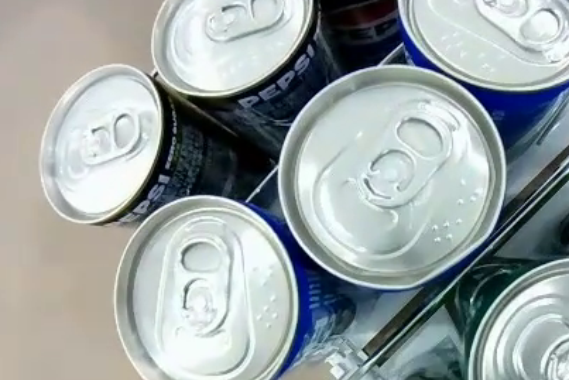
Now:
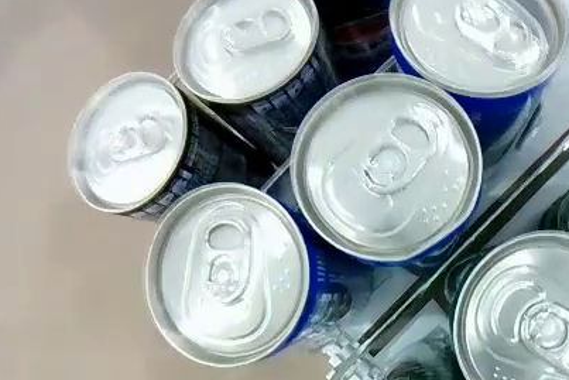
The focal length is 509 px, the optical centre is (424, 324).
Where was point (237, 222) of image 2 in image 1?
[215, 240]
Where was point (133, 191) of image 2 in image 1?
[106, 199]
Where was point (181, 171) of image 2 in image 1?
[157, 175]
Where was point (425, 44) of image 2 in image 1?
[440, 31]
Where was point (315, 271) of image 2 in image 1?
[306, 298]
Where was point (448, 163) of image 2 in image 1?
[465, 170]
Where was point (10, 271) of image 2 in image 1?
[1, 272]
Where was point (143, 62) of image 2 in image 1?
[135, 50]
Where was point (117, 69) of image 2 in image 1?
[109, 58]
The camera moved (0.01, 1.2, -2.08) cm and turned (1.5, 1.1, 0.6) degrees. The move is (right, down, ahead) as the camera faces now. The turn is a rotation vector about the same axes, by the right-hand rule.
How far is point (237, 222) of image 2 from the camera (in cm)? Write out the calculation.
In image 1: (215, 240)
Lens distortion: too large to triangulate
Estimated depth ≈ 13.2 cm
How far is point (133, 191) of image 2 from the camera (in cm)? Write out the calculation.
In image 1: (106, 199)
Lens distortion: too large to triangulate
Estimated depth ≈ 15.1 cm
